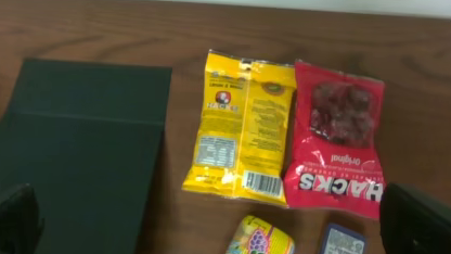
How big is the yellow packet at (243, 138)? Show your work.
Physical size ≈ 16.7 cm
Edge pixels: (234, 197), (257, 61)
Size in pixels = √((257 - 234)² + (197 - 61)²) = 138 px
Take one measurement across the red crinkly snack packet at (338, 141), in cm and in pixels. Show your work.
Physical size ≈ 15.5 cm
Edge pixels: (332, 209), (344, 74)
Size in pixels = √((344 - 332)² + (209 - 74)²) = 136 px
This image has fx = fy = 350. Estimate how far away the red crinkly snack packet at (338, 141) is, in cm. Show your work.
Distance = focal length × physical size / size in pixels = 350 × 15.5 / 136 = 39.9 cm
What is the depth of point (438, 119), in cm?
42.3
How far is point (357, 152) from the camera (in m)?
0.38
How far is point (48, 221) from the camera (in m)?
0.32
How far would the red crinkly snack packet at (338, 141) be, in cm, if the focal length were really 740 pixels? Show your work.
Distance = focal length × physical size / size in pixels = 740 × 15.5 / 136 = 84.3 cm
